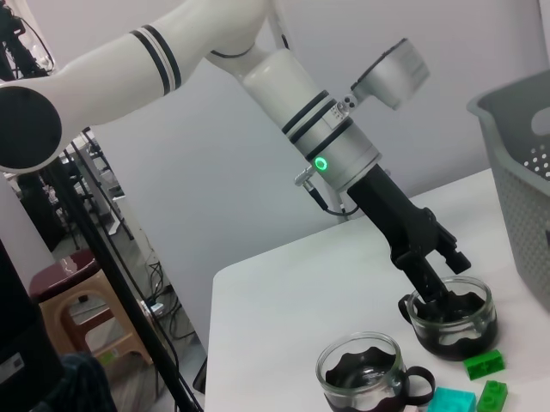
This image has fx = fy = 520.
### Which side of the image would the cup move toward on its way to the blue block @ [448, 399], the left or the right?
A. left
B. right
B.

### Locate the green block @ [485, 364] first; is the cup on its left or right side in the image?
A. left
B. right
A.

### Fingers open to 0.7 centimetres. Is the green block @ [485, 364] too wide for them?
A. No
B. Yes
B.

